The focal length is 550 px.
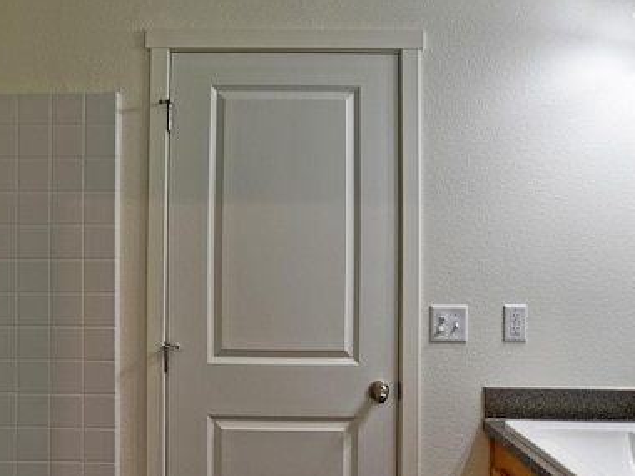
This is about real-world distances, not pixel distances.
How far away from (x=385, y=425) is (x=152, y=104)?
47.9 inches

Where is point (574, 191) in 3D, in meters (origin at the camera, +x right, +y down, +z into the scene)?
(0.78, -0.14, 1.77)

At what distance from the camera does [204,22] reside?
5.56 feet

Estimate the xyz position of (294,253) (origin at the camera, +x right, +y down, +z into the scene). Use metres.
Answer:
(-0.07, 0.05, 1.69)

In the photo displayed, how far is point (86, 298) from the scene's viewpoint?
1.62m

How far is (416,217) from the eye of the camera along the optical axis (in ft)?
5.63

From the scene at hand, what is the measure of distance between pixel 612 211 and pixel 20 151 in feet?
5.99

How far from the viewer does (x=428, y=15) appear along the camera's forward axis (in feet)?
5.75

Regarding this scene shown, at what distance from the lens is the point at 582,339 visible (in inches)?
69.1

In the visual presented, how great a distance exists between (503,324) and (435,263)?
284 mm

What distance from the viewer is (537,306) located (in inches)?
69.0

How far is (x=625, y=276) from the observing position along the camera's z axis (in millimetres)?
1771

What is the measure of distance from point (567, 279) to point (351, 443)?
83cm

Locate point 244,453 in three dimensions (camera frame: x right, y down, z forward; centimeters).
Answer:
(-22, 66, 165)

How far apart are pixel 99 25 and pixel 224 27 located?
390mm

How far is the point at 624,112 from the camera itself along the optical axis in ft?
5.87

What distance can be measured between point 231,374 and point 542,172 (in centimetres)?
114

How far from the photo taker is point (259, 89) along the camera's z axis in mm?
1707
